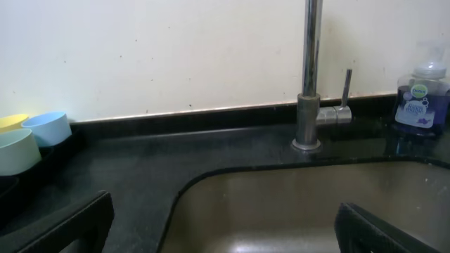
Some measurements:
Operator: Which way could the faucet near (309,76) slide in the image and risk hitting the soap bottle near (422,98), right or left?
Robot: right
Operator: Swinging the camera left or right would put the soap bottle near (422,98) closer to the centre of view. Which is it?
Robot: right
